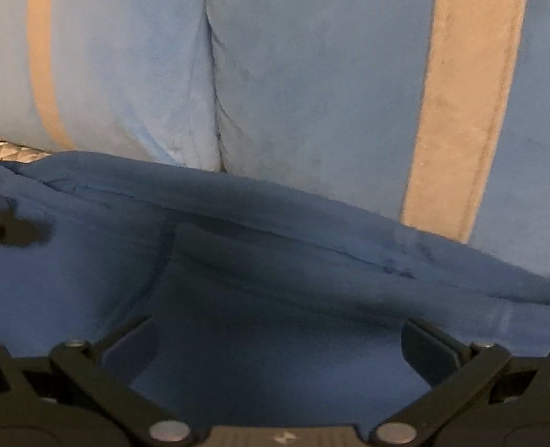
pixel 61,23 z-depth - 10.3 inches
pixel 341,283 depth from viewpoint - 8.8 inches
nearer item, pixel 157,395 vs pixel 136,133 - pixel 157,395
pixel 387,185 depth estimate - 8.3 inches
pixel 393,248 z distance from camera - 9.1 inches
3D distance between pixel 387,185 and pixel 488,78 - 3.3 inches
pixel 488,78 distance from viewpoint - 5.9 inches
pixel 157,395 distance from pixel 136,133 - 7.8 inches
